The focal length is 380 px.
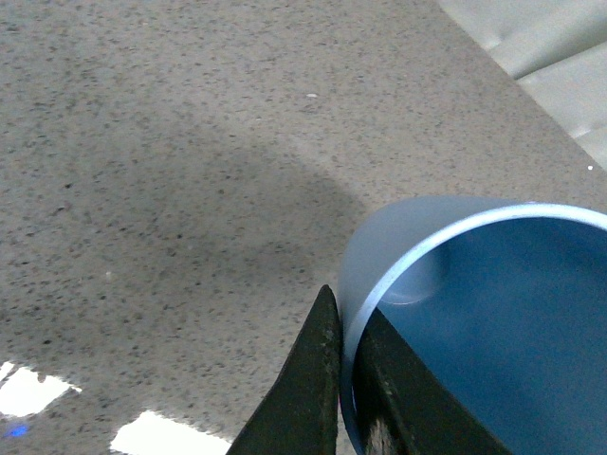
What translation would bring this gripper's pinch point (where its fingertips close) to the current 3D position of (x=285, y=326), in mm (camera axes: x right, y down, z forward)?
(-19, 32, 118)

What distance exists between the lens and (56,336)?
0.556 ft

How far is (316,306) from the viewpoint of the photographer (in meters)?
0.091

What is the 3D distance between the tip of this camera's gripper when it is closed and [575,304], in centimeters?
7.2

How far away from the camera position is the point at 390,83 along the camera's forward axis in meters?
0.286

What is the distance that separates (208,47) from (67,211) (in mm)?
123

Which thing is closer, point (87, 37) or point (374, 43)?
point (87, 37)

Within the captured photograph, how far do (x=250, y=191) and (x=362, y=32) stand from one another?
15.7cm

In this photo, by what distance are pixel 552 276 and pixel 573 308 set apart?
11 millimetres

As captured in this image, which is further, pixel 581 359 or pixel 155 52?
pixel 155 52

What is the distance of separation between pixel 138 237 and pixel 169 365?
6.6 centimetres

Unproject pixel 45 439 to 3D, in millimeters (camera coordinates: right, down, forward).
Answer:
(-111, 89, 163)

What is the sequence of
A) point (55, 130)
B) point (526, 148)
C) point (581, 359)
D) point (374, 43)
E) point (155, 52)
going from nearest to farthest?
point (581, 359) < point (55, 130) < point (155, 52) < point (374, 43) < point (526, 148)

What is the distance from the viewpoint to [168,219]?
199 mm

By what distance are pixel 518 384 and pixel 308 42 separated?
23.4 cm

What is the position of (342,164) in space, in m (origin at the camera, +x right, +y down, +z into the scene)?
(0.027, -0.046, 0.254)

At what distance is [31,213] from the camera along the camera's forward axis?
0.172m

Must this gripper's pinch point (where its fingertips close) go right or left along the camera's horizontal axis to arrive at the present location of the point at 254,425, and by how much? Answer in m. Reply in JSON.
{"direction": "left", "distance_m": 0.016}

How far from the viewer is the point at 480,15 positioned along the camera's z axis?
1.055 ft

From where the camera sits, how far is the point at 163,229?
0.645 ft

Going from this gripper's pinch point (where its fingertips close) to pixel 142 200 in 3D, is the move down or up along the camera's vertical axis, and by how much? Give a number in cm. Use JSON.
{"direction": "up", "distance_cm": 3.8}

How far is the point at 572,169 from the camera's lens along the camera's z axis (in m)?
0.384

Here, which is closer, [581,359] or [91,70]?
[581,359]

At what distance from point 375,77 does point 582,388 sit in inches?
9.33

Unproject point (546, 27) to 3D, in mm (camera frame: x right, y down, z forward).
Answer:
(206, -173, 316)

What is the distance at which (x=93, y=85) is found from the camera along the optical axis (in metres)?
0.192

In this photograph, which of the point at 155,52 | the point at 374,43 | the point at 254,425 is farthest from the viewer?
the point at 374,43
